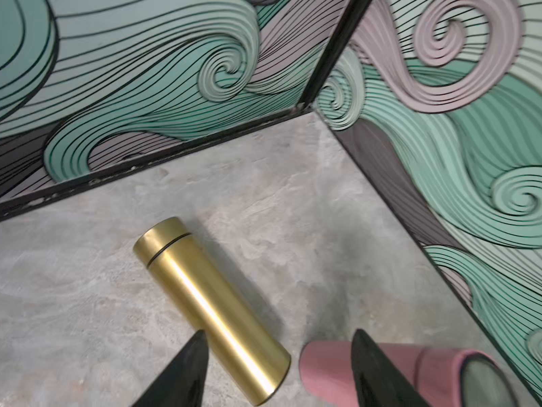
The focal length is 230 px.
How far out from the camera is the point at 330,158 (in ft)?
1.74

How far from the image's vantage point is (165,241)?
0.27 meters

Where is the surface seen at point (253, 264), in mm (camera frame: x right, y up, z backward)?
(-27, -90, -362)

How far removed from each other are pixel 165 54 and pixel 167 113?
0.10 meters

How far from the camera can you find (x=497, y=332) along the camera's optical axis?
48.5 cm

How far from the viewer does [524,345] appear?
1.494 feet

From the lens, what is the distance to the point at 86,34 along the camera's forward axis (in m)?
0.24

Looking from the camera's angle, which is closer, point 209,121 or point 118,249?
point 118,249

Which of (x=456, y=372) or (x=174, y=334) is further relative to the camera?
(x=174, y=334)

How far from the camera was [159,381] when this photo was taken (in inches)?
2.67

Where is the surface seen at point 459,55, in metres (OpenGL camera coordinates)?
(0.317, 0.232, -0.373)

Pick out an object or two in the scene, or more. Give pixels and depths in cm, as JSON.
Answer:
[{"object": "gold thermos", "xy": [211, 306], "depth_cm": 25.7}]

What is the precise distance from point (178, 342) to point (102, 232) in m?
0.17

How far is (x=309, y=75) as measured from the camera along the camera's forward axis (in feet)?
1.81

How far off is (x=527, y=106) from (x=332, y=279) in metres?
0.40

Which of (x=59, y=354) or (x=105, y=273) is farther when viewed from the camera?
(x=105, y=273)

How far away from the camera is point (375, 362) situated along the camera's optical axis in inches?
2.79

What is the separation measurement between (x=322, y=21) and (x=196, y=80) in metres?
0.26
